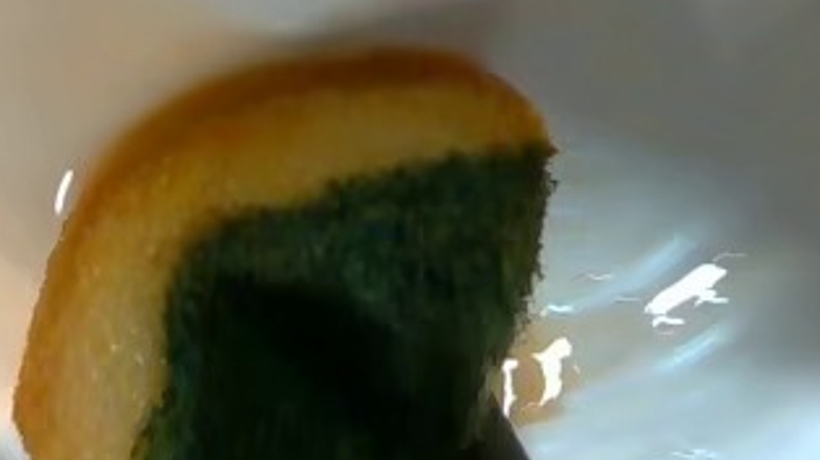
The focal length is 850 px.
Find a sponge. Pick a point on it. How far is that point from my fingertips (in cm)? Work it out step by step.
Where the fingertips would meet: at (417, 428), depth ≈ 9.5 cm
Sponge: at (291, 283), depth ≈ 7.8 cm
Ahead = object depth - fingertip depth = 7.8 - 9.5 = -1.7 cm
Right of the fingertips ≈ -1.1 cm
Down from the fingertips ≈ -1.9 cm
Total distance = √(ahead² + right² + down²) = √((-1.7)² + (-1.1)² + (-1.9)²) = 2.8 cm
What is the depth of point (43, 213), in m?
0.083
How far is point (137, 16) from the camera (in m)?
0.074
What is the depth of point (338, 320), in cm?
7.8
